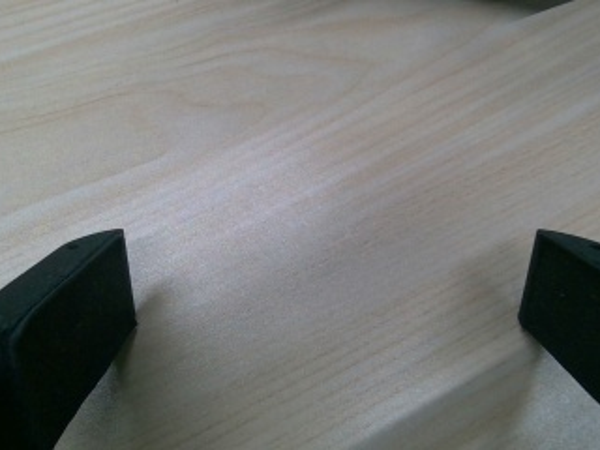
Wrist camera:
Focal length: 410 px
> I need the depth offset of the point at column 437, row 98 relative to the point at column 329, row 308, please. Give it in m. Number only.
0.044
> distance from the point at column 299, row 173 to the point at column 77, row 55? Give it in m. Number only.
0.123
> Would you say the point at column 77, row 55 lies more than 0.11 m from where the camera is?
yes
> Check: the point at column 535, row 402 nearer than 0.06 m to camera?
no
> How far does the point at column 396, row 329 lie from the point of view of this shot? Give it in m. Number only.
0.139
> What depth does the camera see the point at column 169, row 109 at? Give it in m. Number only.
0.177
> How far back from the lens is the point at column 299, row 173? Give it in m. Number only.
0.165
